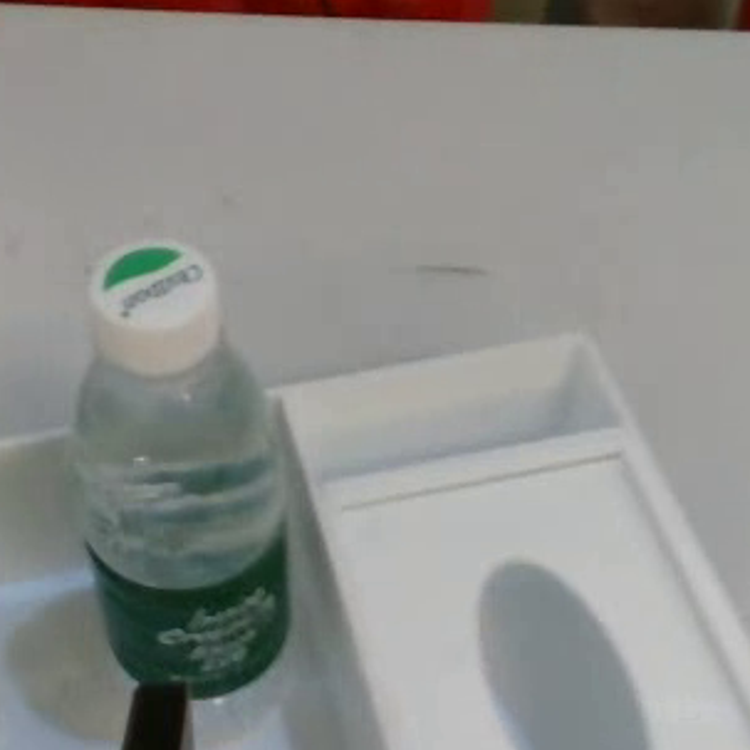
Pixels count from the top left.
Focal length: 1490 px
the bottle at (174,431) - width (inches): 2.2
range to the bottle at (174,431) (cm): 38.5
